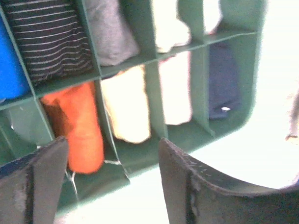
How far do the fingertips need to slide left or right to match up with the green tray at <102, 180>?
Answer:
From here, 1.5cm left.
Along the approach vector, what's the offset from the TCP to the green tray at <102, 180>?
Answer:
1.3cm from the fingertips.
